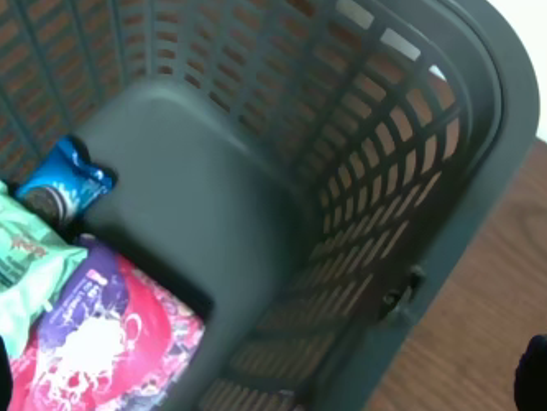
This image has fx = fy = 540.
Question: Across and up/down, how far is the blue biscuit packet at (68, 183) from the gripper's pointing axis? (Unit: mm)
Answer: 158 mm left, then 128 mm down

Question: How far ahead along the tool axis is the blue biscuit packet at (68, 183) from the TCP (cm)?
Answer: about 32.0 cm

